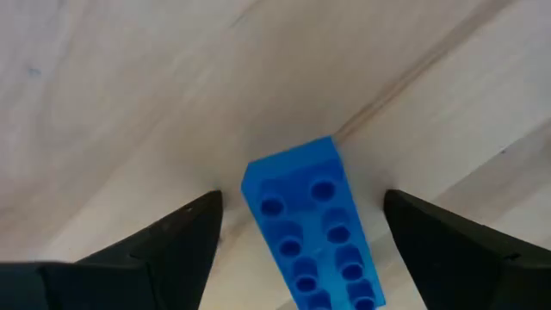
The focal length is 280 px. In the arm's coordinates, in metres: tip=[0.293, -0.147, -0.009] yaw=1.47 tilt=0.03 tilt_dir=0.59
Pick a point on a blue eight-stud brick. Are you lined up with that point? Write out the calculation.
Blue eight-stud brick: at (312, 232)
Where the gripper would land: (303, 206)
Offset right in the image ≈ 0.001 m
Offset up in the image ≈ 0.002 m
Image right, in the arm's axes = (cos(yaw), sin(yaw)) = (cos(1.47), sin(1.47)) = (0.101, 0.995)
Image up, in the arm's axes = (-sin(yaw), cos(yaw)) = (-0.995, 0.101)
Move = offset right · image right + offset up · image up = 0.001 · (0.101, 0.995) + 0.002 · (-0.995, 0.101) = (-0.002, 0.001) m
Target = tip + move = (0.293, -0.147) + (-0.002, 0.001) = (0.291, -0.146) m
Length of the move = √((-0.002)² + 0.001²) = 0.002 m
Lined up (within 0.02 m)? 0.002 < 0.02, so yes
